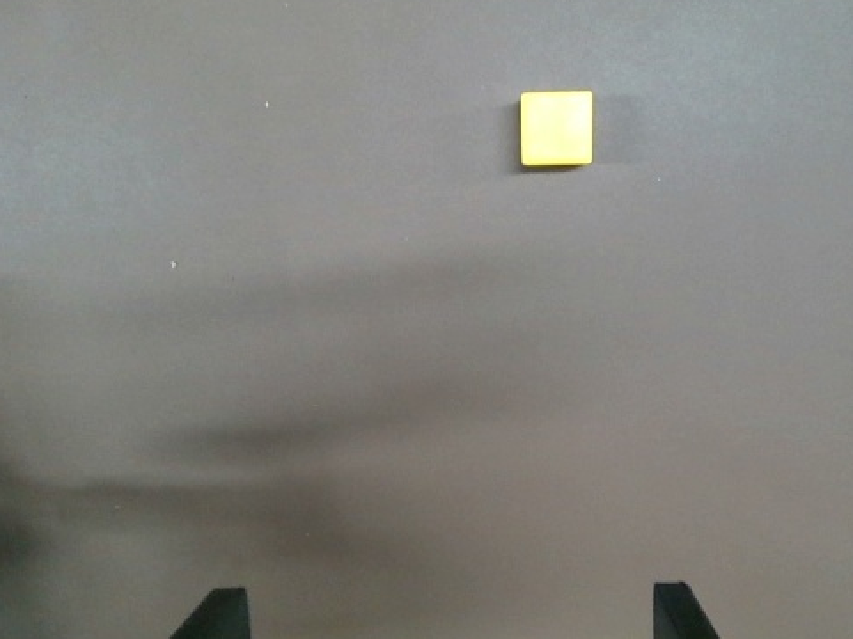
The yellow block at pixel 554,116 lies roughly 15.9 inches from the fingertips.
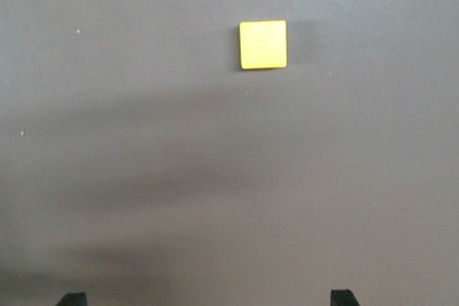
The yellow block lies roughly 13.8 inches from the fingertips.
